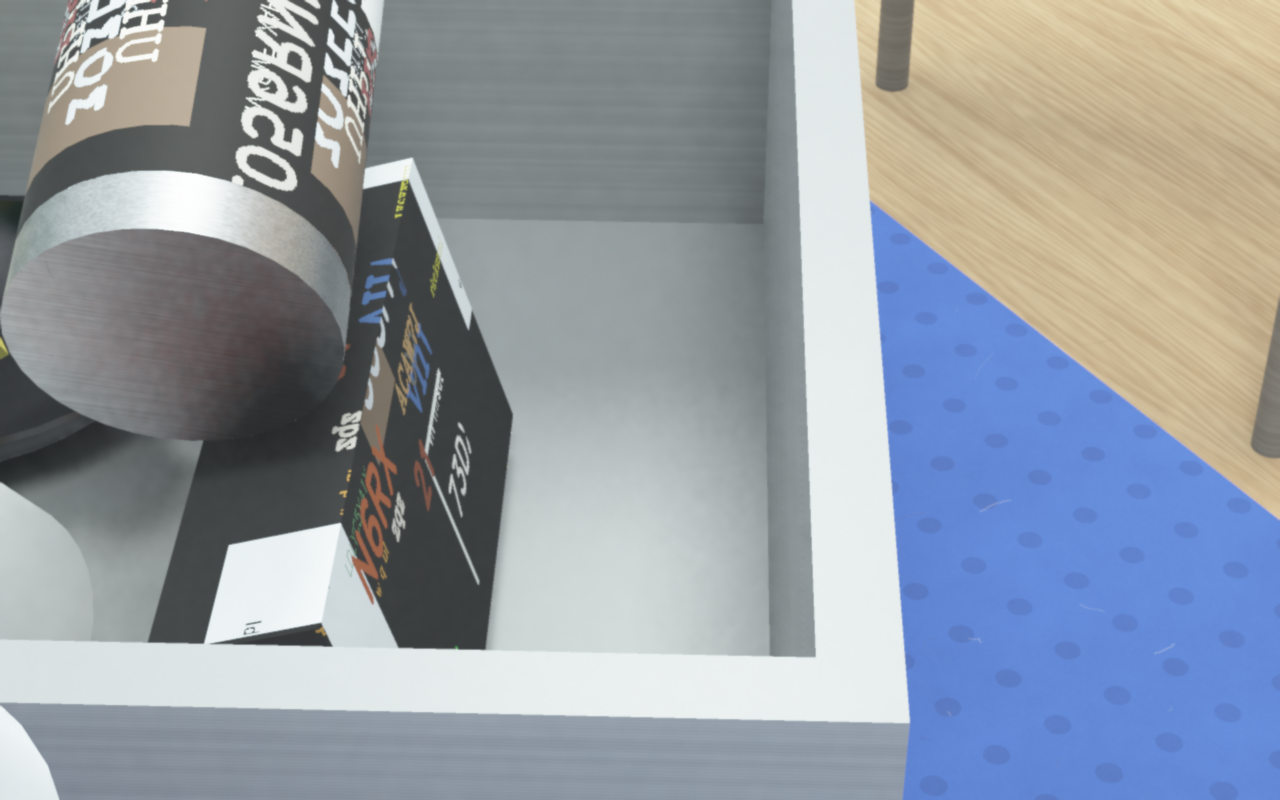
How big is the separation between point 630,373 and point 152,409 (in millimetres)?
218

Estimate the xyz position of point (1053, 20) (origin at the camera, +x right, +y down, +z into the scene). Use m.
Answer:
(0.365, -0.335, 2.164)

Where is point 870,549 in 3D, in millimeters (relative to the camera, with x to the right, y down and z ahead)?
(38, 24, 401)

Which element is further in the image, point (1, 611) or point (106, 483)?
point (106, 483)

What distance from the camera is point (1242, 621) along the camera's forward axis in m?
0.637

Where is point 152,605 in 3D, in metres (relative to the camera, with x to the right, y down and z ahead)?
(-0.127, 0.053, 0.637)

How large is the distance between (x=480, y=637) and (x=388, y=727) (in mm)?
232

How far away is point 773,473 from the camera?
0.620 metres

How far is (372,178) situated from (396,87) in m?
0.127

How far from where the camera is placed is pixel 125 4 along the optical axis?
1.698 feet

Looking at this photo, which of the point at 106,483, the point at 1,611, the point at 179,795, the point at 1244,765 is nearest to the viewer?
the point at 179,795

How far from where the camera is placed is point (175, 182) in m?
0.484

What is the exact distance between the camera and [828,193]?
0.486 meters

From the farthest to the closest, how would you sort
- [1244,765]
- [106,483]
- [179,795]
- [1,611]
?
1. [106,483]
2. [1244,765]
3. [1,611]
4. [179,795]

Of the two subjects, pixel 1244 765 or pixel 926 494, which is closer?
pixel 1244 765

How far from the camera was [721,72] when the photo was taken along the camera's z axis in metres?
0.745

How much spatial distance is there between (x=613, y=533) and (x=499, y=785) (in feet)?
0.918

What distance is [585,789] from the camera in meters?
0.381

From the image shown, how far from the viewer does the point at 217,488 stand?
1.775 ft

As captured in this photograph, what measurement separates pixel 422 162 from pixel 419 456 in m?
0.203

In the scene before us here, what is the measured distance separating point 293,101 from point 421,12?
0.233m

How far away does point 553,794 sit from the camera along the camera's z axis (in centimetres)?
38.2

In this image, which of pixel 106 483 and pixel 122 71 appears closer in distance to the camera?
pixel 122 71
